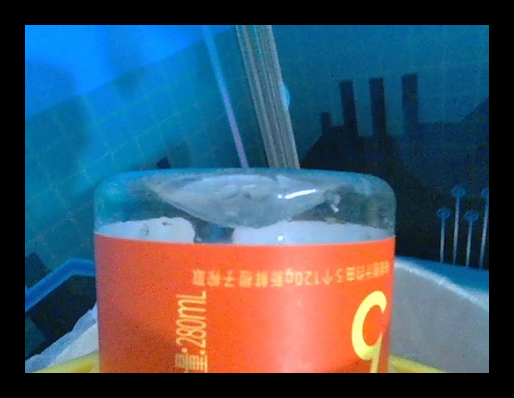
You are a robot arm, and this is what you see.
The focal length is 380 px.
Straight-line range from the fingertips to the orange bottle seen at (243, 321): 42 mm.
